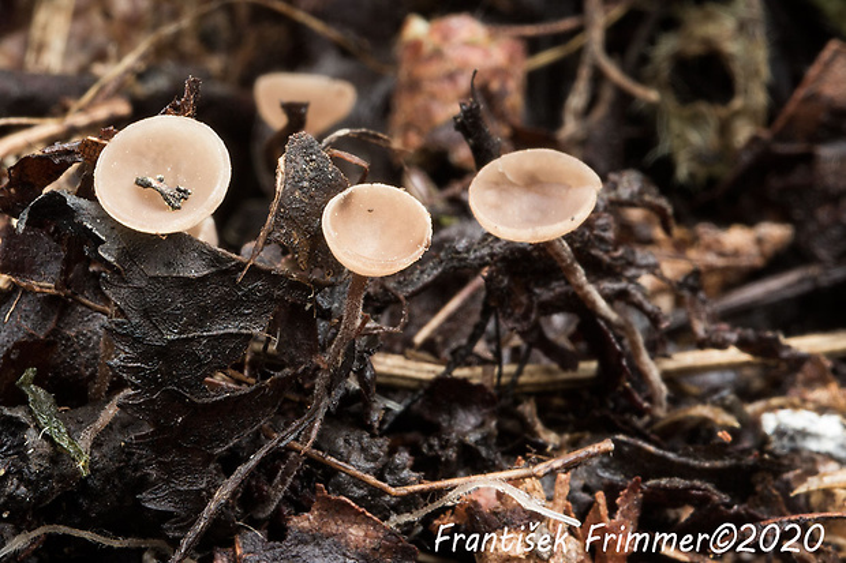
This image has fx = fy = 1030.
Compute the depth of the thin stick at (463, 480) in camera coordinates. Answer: 5.3 centimetres.
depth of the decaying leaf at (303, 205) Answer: 5.2 centimetres.
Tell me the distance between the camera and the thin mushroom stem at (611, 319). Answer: 6.1 centimetres.
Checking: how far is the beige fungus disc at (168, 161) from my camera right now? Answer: 5.0 centimetres.
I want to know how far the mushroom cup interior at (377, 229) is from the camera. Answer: 5.0 centimetres.
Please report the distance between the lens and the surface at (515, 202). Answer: 5.4 centimetres.
